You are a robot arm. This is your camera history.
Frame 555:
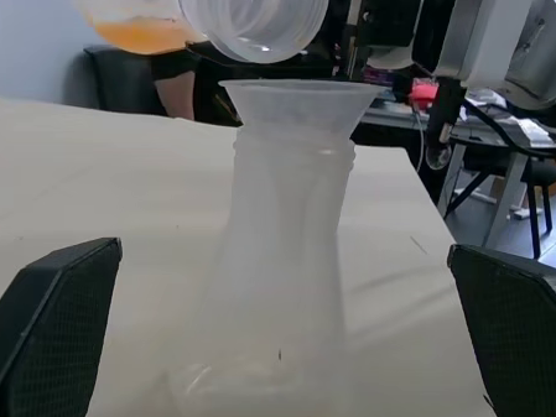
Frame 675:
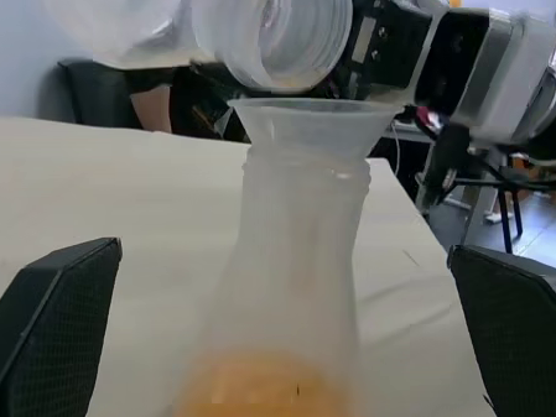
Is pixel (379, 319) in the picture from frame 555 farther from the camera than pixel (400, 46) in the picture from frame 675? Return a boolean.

True

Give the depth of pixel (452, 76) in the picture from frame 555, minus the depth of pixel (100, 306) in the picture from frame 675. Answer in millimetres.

127 mm.

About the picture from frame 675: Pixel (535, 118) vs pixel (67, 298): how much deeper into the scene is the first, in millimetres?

Approx. 189 mm.

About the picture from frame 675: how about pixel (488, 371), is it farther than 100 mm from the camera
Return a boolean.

False

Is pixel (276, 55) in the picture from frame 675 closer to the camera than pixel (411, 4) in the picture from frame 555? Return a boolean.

True

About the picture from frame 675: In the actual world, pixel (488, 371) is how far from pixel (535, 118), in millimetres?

Approx. 213 mm.

